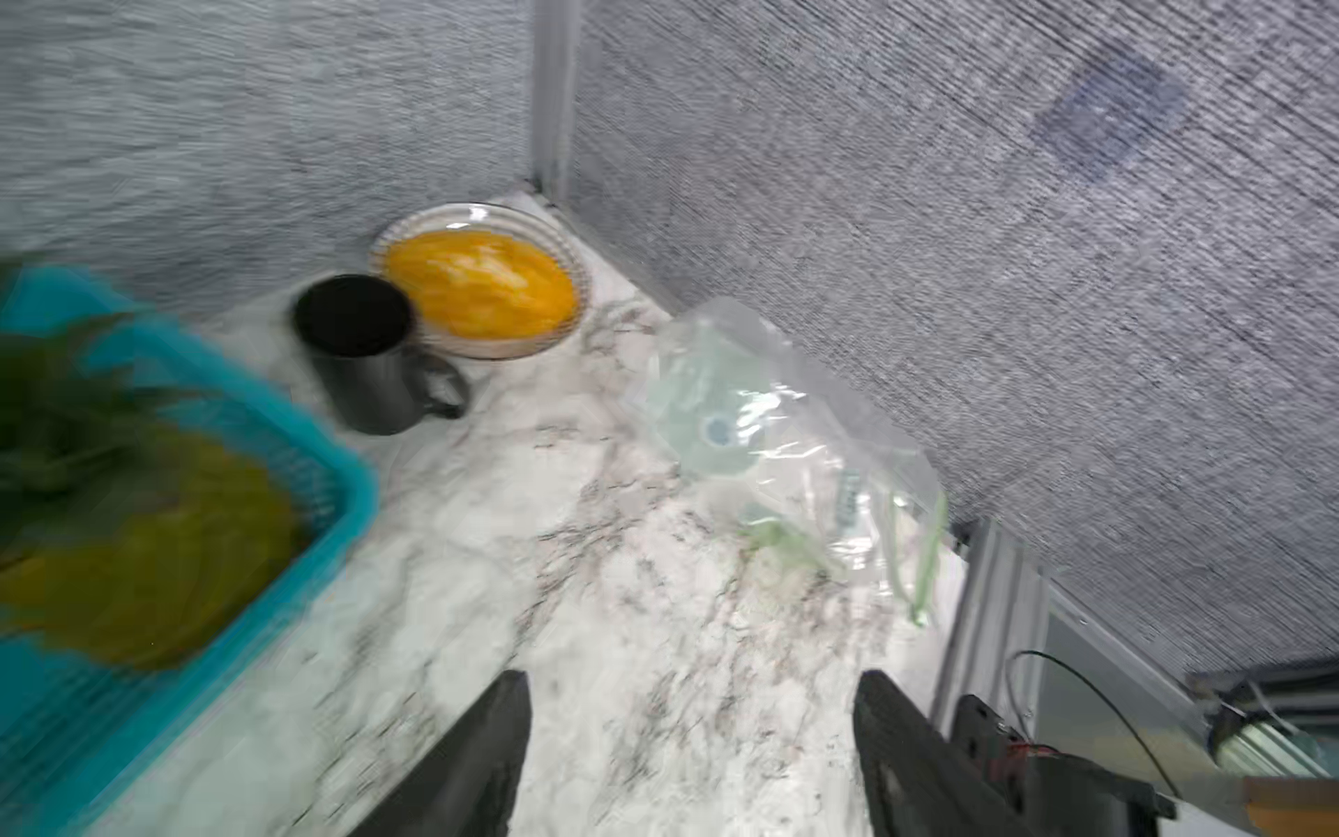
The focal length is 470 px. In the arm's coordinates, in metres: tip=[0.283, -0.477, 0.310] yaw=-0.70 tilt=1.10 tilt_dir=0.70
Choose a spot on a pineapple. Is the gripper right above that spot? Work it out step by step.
Pineapple: pixel (141, 582)
Going straight down, the gripper lands at: (550, 748)
Offset right in the image ≈ -0.204 m
Offset up in the image ≈ 0.054 m
Image right, in the arm's axes = (cos(yaw), sin(yaw)) = (cos(-0.70), sin(-0.70)) = (0.765, -0.644)
Image up, in the arm's axes = (-sin(yaw), cos(yaw)) = (0.644, 0.765)
Move = offset right × image right + offset up × image up = -0.204 × (0.765, -0.644) + 0.054 × (0.644, 0.765) = (-0.121, 0.173) m
Goal = tip + move = (0.283, -0.477) + (-0.121, 0.173) = (0.162, -0.304) m
Length of the move = √((-0.121)² + 0.173²) = 0.211 m
Lined up (within 0.02 m)? 0.211 ≥ 0.02, so no
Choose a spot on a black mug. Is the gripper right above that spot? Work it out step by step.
Black mug: pixel (356, 321)
Going straight down, the gripper lands at: (550, 748)
Offset right in the image ≈ -0.192 m
Offset up in the image ≈ 0.251 m
Image right, in the arm's axes = (cos(yaw), sin(yaw)) = (cos(-0.70), sin(-0.70)) = (0.765, -0.644)
Image up, in the arm's axes = (-sin(yaw), cos(yaw)) = (0.644, 0.765)
Move = offset right × image right + offset up × image up = -0.192 × (0.765, -0.644) + 0.251 × (0.644, 0.765) = (0.015, 0.316) m
Goal = tip + move = (0.283, -0.477) + (0.015, 0.316) = (0.298, -0.161) m
Length of the move = √(0.015² + 0.316²) = 0.316 m
Lined up (within 0.02 m)? 0.316 ≥ 0.02, so no
